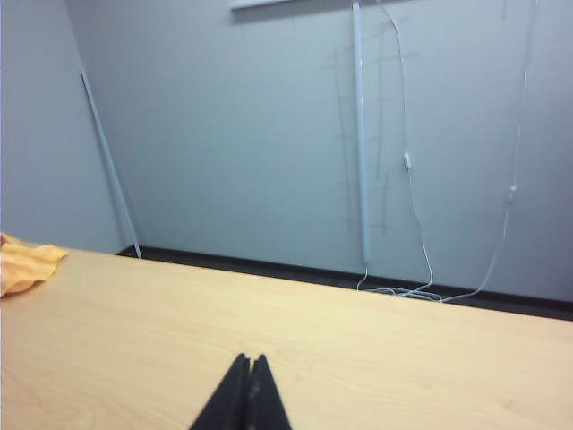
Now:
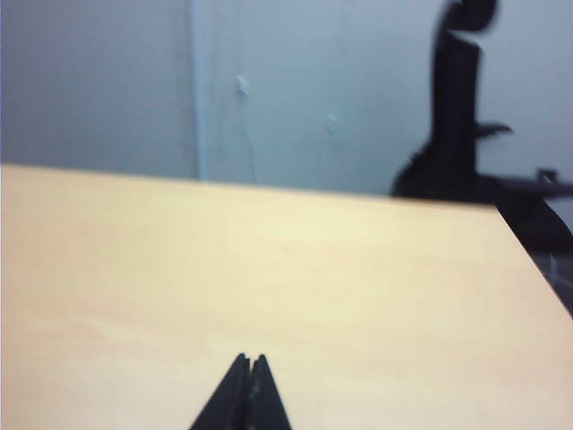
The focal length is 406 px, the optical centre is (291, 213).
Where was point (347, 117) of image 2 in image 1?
[533, 187]
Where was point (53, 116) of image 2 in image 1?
[237, 198]
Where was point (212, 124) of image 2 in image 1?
[377, 199]
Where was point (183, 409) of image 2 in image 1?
out of view
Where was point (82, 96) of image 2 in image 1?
[261, 180]
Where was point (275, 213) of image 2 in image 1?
[479, 345]
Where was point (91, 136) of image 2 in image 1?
[267, 214]
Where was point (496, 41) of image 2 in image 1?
out of view
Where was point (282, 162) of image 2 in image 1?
[453, 236]
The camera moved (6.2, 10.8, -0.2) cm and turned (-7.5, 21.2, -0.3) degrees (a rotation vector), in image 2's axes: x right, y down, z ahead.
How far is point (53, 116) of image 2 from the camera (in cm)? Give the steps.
In image 1: (237, 198)
Lens distortion: small
Corrected for the turn = (237, 198) rotated by (7.5, -21.2, 0.3) degrees = (66, 137)
Shift in y = 137 - 116 = 21 px
Pixels from centre = 137 - 213 = -76 px
Depth = (focal length * move down - pixels from centre * move ahead) / shift = (406 * 10.8 - (-76) * (-0.2)) / 21 = (4384.8 - 15.2) / 21 = 4369.6 / 21 = 208.1 cm
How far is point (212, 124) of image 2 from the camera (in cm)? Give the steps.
In image 1: (377, 199)
Lens distortion: small
Corrected for the turn = (377, 199) rotated by (7.5, -21.2, 0.3) degrees = (225, 145)
Shift in y = 145 - 124 = 21 px
Pixels from centre = 145 - 213 = -68 px
Depth = (focal length * move down - pixels from centre * move ahead) / shift = (406 * 10.8 - (-68) * (-0.2)) / 21 = (4384.8 - 13.6) / 21 = 4371.2 / 21 = 208.2 cm
